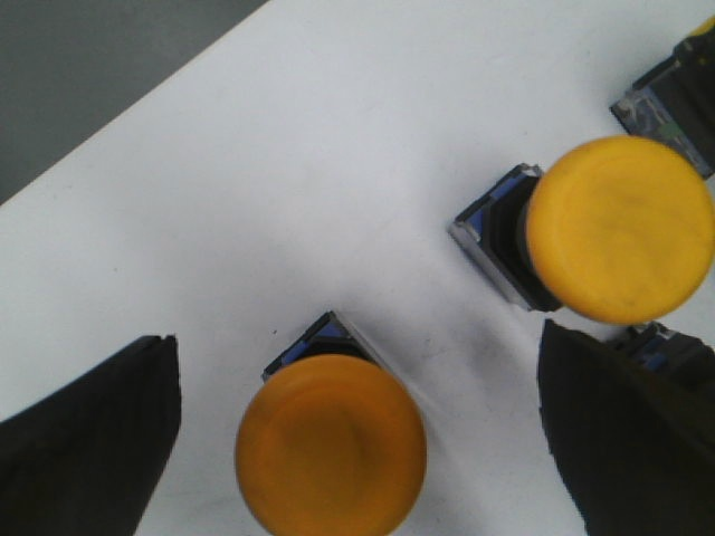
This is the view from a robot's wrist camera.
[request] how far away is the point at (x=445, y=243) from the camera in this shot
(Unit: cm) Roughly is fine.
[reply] 18 cm
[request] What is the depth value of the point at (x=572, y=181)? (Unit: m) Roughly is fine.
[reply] 0.11 m
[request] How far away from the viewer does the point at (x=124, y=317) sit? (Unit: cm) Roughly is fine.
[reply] 18 cm
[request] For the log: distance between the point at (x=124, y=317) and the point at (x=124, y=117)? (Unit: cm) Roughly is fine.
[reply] 7 cm
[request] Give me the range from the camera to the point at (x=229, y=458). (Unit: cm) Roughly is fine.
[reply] 18 cm
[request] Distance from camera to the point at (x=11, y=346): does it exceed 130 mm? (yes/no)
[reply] yes
